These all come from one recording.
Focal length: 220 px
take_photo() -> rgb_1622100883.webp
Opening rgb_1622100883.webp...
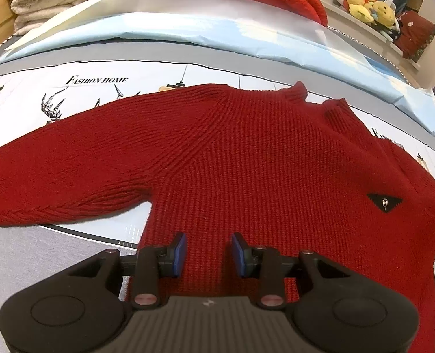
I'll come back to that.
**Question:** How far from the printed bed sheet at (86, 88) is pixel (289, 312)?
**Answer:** 0.394m

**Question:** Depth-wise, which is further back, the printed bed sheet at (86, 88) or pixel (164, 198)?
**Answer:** The printed bed sheet at (86, 88), by depth.

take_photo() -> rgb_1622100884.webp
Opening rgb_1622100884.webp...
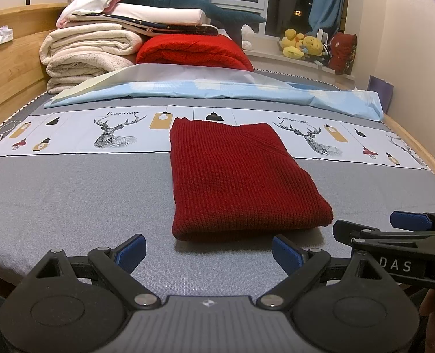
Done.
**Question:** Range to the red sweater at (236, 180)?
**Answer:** It's about 0.316m away.

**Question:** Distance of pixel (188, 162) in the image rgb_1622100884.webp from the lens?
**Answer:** Roughly 0.345m from the viewpoint.

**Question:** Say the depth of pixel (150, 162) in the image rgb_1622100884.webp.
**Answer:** Pixel (150, 162) in the image rgb_1622100884.webp sits about 0.481m away.

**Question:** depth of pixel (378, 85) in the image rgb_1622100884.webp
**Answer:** The depth is 1.181m.

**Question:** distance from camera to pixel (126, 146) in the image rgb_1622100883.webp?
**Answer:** It's roughly 0.211m from the lens.

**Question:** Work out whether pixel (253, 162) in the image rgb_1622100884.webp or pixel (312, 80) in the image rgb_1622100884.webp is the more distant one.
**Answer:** Pixel (312, 80) in the image rgb_1622100884.webp, it's more distant.

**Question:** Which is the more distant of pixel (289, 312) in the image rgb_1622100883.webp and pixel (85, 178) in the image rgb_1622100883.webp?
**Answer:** The farther one is pixel (85, 178) in the image rgb_1622100883.webp.

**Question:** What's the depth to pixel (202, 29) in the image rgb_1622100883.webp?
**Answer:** 0.433m or so.

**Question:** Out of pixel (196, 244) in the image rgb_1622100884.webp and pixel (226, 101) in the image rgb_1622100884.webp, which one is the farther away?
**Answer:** I think pixel (226, 101) in the image rgb_1622100884.webp.

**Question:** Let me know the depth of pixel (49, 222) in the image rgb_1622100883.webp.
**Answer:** Close to 0.173m.

